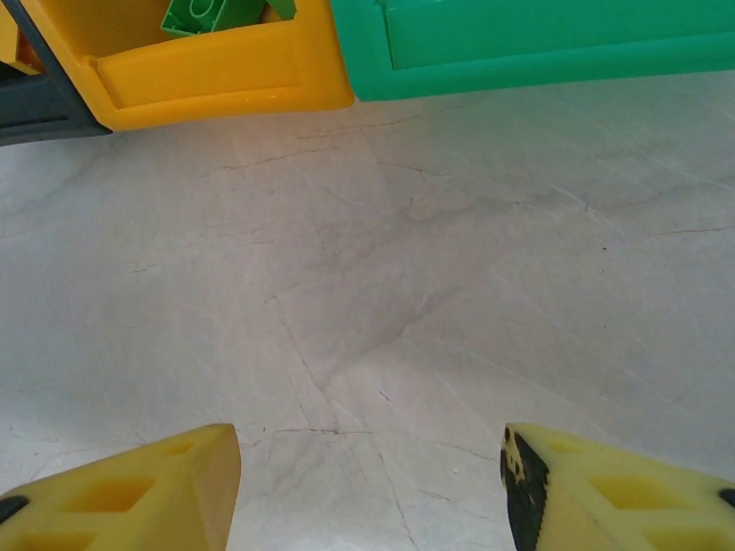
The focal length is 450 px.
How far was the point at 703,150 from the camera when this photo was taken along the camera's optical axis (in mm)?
131

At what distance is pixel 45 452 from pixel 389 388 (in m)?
0.190

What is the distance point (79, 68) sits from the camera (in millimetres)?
176

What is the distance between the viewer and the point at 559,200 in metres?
0.145

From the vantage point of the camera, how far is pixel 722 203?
0.127 metres

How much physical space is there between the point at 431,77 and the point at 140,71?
0.389ft

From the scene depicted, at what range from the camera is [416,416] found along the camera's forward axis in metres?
0.154

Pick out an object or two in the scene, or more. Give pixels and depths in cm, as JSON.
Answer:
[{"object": "yellow bin", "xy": [218, 75], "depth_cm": 16.7}]

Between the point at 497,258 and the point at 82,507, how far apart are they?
127 mm

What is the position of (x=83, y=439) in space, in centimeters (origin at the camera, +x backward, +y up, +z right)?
(-21.7, -7.9, -13.5)

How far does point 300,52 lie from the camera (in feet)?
0.488

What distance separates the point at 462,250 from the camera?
0.511 feet

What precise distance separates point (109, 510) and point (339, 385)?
100 mm

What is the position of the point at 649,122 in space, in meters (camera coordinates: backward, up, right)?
(-0.138, 0.048, 0.089)

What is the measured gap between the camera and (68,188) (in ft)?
0.821

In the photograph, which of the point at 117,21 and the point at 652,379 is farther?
the point at 117,21

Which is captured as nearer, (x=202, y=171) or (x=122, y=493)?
(x=122, y=493)

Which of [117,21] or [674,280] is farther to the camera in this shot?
[117,21]
